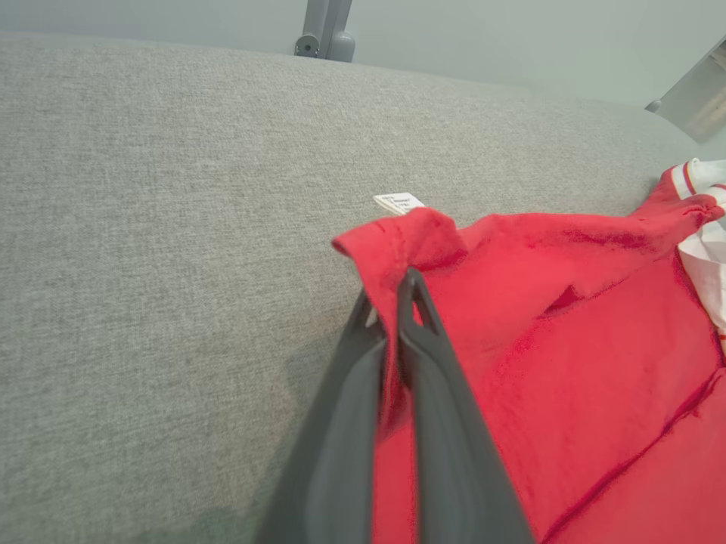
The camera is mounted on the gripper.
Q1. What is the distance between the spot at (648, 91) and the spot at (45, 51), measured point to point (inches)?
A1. Around 43.7 inches

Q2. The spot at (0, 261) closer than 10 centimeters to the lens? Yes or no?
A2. No

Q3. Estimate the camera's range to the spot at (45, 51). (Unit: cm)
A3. Around 18.2 centimeters

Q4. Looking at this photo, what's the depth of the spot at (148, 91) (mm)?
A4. Around 189 millimeters

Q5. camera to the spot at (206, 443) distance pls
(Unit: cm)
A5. Around 12.2 centimeters

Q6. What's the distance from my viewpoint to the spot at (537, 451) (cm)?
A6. Around 15.3 centimeters

